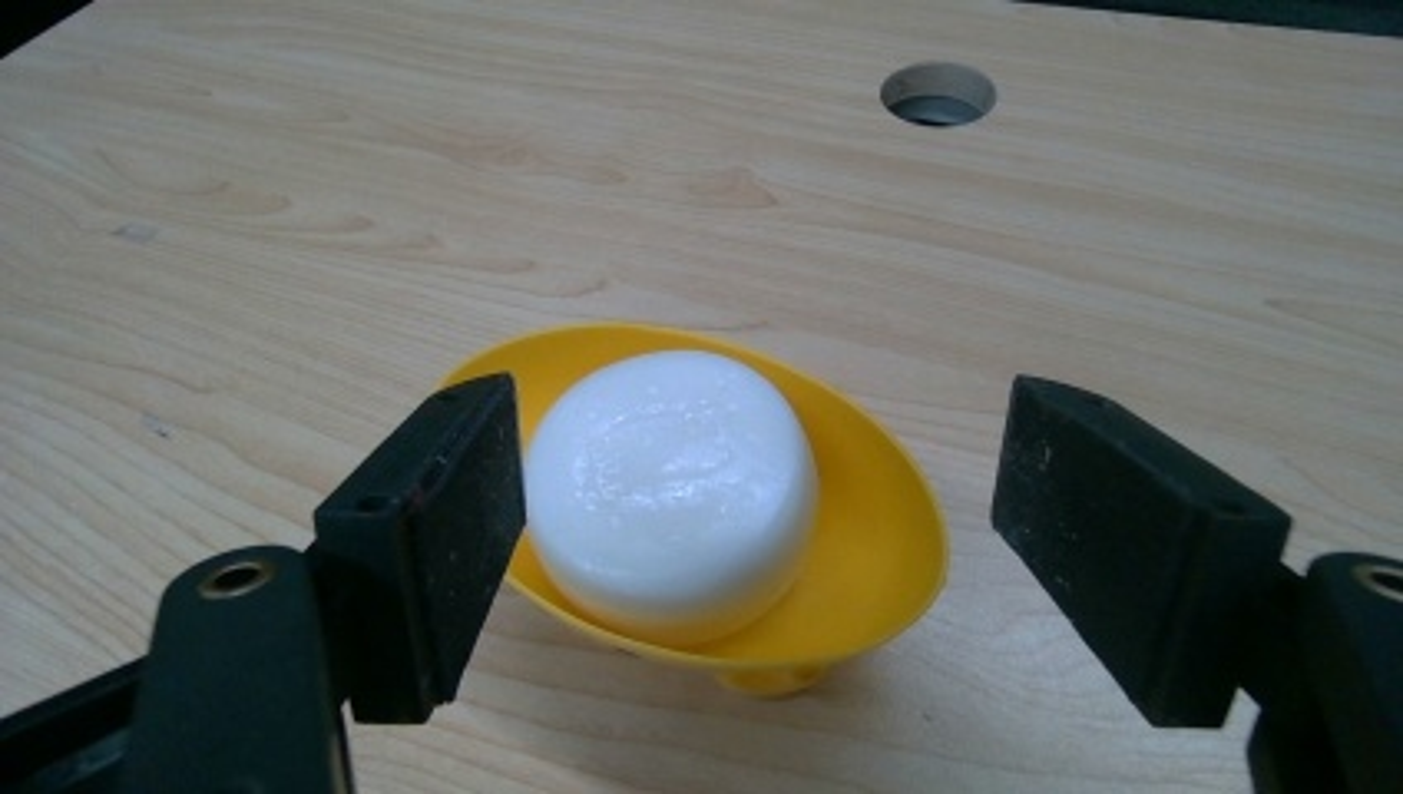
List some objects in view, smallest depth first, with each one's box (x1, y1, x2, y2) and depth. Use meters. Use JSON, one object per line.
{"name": "white egg", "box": [526, 351, 817, 645], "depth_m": 0.151}
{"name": "yellow plastic egg cup", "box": [443, 324, 950, 695], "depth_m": 0.159}

